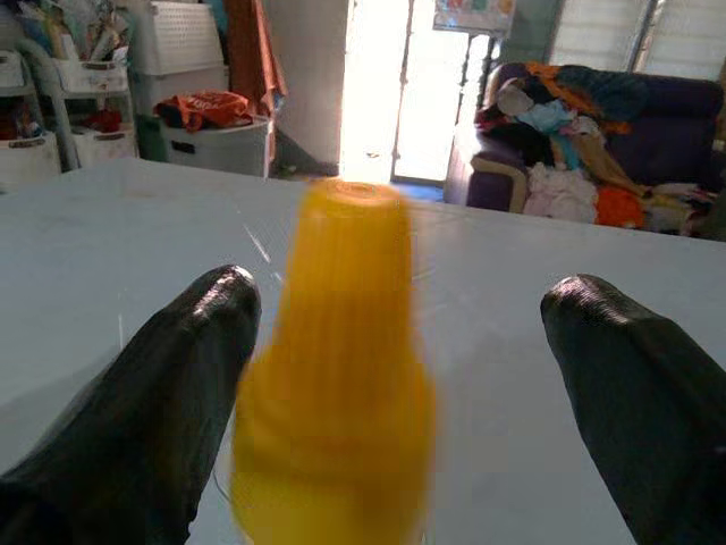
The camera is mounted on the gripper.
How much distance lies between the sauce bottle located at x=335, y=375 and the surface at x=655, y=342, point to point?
0.052 m

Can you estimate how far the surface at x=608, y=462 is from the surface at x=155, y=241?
0.395 m

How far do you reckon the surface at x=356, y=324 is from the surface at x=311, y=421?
0.019 m

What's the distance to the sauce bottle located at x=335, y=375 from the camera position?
0.082 m

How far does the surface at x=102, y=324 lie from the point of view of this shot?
0.293 m

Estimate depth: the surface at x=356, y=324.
0.083 m

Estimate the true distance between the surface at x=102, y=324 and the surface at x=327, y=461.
0.269 m

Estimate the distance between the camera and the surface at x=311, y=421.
0.080 m

